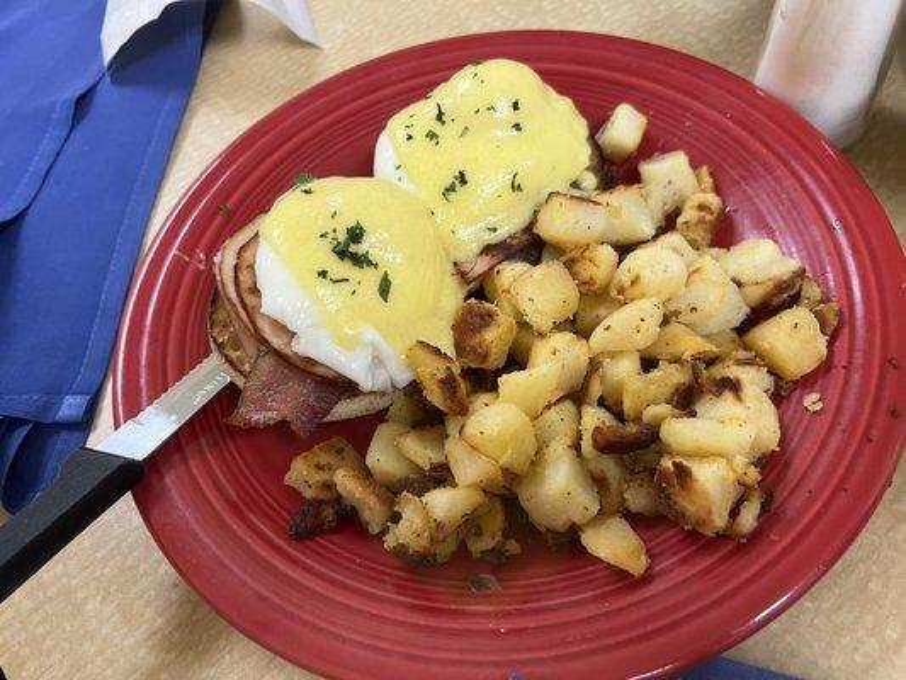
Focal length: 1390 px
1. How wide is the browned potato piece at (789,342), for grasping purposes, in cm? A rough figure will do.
Best guess: 2 cm.
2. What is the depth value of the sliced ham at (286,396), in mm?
I'd estimate 490 mm.
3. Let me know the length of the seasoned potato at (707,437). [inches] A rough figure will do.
I'd put the seasoned potato at (707,437) at 1 in.
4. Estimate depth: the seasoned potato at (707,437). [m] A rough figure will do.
That's 0.43 m.
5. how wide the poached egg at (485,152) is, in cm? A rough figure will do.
Somewhere near 8 cm.
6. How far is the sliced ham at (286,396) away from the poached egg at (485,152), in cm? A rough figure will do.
I get 12 cm.
